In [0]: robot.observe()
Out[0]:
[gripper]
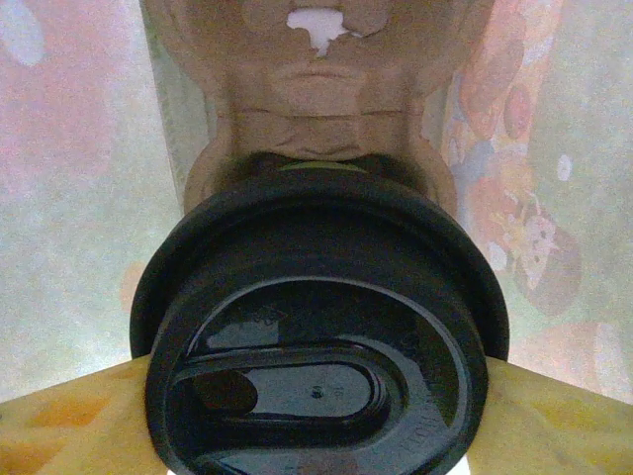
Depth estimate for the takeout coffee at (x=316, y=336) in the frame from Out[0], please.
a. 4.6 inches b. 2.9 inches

b. 2.9 inches

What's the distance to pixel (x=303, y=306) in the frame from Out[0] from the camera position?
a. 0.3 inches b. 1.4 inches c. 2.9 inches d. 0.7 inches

c. 2.9 inches

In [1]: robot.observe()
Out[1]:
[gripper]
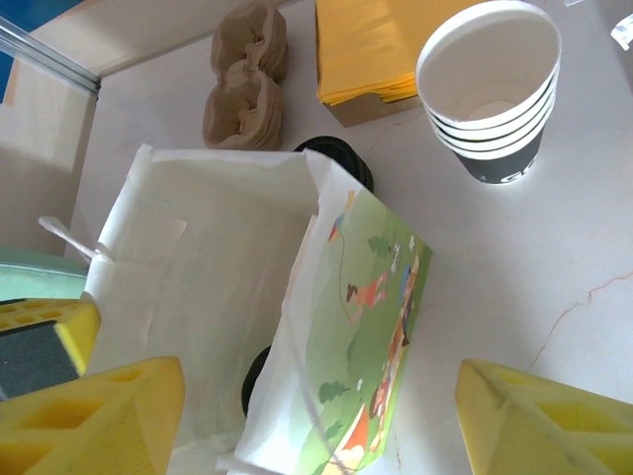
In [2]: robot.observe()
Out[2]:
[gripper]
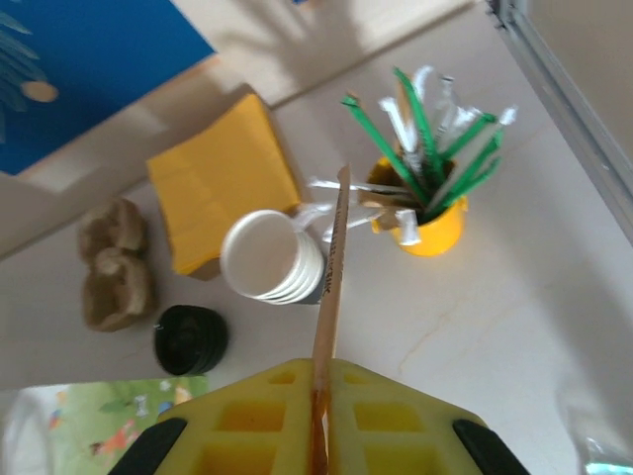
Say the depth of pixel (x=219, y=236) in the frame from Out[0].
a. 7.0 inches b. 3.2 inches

b. 3.2 inches

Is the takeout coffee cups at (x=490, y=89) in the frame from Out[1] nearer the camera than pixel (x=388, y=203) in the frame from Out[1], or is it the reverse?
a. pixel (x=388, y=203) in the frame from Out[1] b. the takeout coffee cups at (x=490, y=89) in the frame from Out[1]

b. the takeout coffee cups at (x=490, y=89) in the frame from Out[1]

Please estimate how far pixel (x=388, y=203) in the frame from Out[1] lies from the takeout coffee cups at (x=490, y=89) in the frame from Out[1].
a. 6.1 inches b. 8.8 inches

a. 6.1 inches

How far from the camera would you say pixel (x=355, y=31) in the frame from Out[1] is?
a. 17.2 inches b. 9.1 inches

a. 17.2 inches

